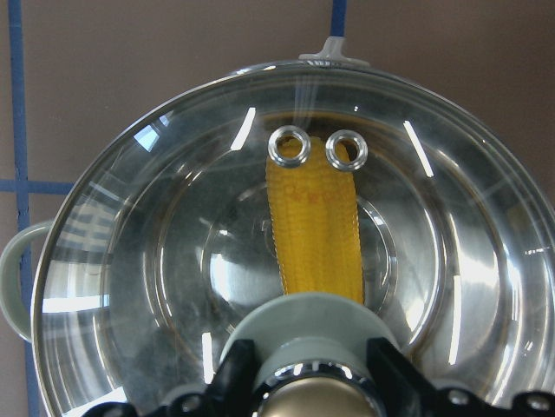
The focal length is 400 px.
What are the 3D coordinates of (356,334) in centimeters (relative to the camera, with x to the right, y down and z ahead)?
(2.7, 4.7, 14.8)

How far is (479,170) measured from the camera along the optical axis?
0.193 m

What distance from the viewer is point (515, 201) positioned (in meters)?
0.188

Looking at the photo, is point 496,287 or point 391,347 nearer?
point 391,347

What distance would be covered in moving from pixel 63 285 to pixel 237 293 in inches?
4.92

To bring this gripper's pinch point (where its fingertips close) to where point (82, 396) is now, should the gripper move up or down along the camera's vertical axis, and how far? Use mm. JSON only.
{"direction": "down", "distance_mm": 32}

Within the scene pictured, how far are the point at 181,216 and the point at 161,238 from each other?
0.059 ft

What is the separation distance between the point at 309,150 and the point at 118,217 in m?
0.101

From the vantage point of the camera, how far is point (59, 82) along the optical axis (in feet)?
0.990

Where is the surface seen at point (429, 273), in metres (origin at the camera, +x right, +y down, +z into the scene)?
(0.098, 0.045, 0.266)

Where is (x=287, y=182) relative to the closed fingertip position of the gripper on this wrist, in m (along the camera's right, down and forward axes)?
(-0.008, -0.073, 0.058)

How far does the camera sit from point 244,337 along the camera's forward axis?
14.8 centimetres

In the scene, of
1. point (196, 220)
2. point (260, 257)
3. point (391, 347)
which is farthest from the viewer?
point (260, 257)

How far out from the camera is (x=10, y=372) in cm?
34.3

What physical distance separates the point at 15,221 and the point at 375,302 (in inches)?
11.35

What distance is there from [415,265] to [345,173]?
0.314 ft

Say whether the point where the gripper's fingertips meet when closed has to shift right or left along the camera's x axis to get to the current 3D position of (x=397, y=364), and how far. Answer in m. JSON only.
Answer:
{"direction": "right", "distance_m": 0.026}

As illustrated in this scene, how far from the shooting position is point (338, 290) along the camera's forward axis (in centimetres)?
22.6

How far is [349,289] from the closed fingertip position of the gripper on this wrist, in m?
0.075

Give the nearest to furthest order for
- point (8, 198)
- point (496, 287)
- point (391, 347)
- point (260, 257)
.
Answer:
1. point (391, 347)
2. point (496, 287)
3. point (260, 257)
4. point (8, 198)

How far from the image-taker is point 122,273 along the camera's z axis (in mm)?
217

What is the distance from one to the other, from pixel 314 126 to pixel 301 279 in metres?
0.084

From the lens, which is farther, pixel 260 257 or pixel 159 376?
pixel 260 257

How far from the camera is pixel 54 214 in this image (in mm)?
319

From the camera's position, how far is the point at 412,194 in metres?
0.250

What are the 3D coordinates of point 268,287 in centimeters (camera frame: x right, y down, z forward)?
(-1.0, 5.8, 28.4)

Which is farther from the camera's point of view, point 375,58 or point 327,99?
point 375,58
